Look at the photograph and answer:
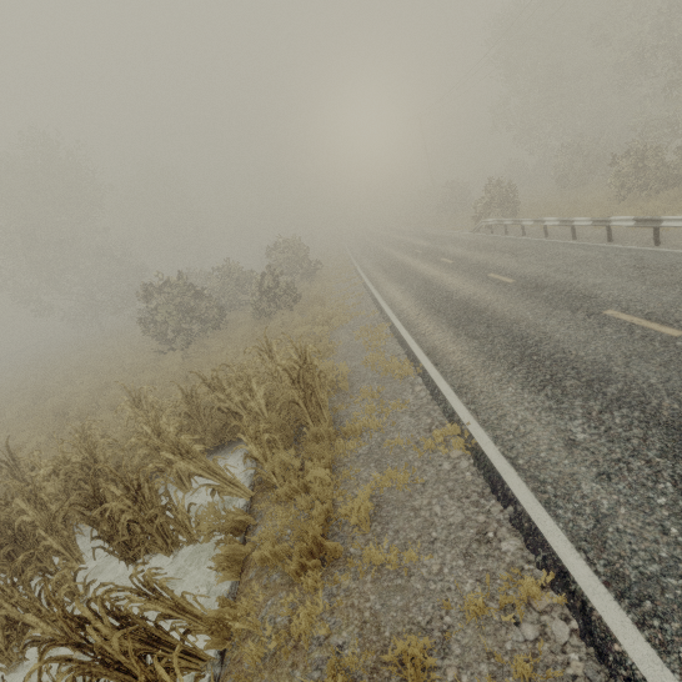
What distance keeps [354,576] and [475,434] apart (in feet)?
8.58

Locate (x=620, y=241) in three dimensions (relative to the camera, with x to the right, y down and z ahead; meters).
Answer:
(9.29, -3.28, 13.14)

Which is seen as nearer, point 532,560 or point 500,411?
point 532,560

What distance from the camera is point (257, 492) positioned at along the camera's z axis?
672 centimetres

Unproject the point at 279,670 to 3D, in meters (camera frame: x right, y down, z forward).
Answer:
(-0.57, 3.08, 3.70)

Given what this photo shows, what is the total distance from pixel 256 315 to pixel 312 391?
41.2ft

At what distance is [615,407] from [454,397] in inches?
94.5

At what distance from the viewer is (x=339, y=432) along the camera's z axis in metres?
7.43

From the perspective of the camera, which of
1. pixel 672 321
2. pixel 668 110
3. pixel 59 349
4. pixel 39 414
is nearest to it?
pixel 672 321

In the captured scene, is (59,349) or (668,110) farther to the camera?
(59,349)

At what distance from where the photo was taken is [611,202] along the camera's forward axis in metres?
18.1

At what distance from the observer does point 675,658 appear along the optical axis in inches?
106

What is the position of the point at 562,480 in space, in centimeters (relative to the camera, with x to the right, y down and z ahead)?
(250, 157, 443)

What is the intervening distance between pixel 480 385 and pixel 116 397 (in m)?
12.4

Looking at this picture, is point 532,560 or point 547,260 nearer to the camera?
point 532,560

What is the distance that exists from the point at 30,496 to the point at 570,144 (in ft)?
110

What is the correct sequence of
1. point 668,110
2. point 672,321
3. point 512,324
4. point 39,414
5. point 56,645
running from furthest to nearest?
point 668,110, point 39,414, point 512,324, point 672,321, point 56,645

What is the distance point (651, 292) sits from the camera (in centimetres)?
804

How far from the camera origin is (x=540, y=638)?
126 inches

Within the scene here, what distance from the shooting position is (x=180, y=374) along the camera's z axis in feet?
49.4

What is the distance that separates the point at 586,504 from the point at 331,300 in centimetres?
1638

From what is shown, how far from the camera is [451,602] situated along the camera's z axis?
375cm

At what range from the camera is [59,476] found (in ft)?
22.8
